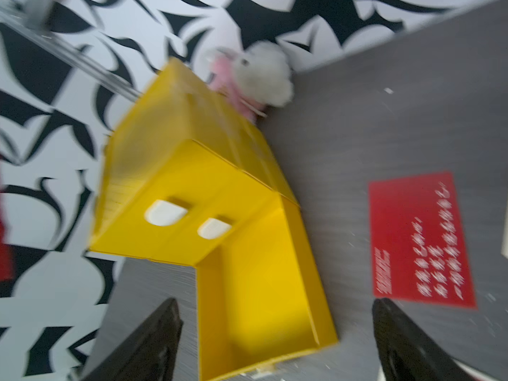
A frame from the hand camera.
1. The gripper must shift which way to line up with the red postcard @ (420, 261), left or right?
Right.
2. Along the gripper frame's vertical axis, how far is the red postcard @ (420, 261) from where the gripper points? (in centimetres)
Move the gripper 12.0cm down.
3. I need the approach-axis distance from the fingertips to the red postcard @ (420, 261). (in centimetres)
14.1cm or so.
